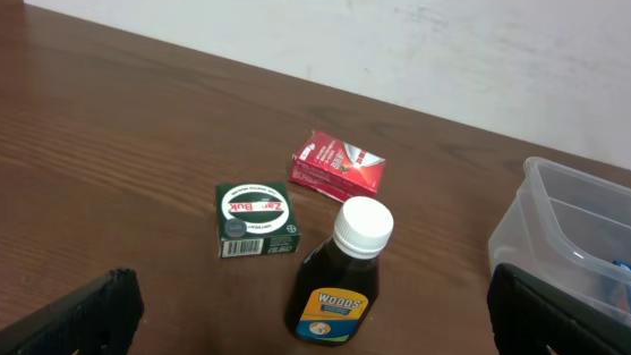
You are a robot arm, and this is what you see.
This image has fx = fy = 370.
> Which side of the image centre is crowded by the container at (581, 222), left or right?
right
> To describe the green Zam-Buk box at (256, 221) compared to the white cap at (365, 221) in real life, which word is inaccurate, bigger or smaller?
smaller
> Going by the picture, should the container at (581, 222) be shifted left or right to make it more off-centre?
right
